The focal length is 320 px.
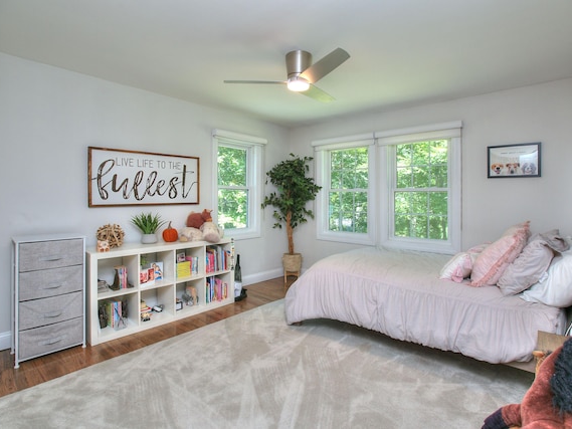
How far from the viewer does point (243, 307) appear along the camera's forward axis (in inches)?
143

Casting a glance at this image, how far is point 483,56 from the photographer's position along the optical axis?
252 cm

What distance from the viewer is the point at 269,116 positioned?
4.42m

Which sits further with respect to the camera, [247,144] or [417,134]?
[247,144]

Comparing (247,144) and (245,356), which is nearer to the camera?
(245,356)

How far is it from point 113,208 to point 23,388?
1650 mm

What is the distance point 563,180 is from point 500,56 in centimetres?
140

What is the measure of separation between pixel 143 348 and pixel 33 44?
251cm

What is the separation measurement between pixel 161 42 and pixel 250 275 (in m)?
3.17

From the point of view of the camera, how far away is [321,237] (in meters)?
4.87

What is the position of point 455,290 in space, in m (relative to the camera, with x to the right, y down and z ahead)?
(1.22, 0.55, 2.26)

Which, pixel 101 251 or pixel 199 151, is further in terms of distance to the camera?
pixel 199 151

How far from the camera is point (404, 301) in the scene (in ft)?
8.00

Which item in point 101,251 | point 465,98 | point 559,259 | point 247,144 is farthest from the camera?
point 247,144

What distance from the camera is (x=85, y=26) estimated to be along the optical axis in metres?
2.15

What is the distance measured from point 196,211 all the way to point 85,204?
120 cm

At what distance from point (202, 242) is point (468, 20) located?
3.00m

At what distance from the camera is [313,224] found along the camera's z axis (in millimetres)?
4975

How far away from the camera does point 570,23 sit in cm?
204

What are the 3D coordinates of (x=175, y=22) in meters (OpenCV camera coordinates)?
(-0.72, -1.26, 2.09)

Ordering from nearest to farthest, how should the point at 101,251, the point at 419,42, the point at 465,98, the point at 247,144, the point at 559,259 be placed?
the point at 559,259 → the point at 419,42 → the point at 101,251 → the point at 465,98 → the point at 247,144

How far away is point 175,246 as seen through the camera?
3.27 m

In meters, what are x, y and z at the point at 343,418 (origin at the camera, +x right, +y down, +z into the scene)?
(0.32, 1.15, 1.78)
